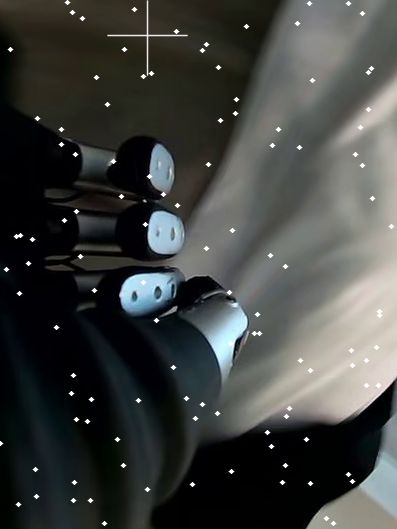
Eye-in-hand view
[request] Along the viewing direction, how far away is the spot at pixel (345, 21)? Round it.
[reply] 16 centimetres.
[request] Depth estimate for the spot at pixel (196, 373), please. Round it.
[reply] Roughly 8 centimetres.
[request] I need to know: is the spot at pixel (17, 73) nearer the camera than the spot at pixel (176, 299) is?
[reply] no
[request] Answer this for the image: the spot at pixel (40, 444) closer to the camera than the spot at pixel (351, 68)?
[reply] yes
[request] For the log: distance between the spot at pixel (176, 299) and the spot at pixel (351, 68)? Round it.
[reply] It's about 16 centimetres.
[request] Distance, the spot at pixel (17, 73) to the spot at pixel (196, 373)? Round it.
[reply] The distance is about 22 centimetres.
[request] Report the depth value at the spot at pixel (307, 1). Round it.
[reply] 16 centimetres.
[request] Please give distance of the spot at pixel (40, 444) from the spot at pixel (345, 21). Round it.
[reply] Straight line: 22 centimetres.
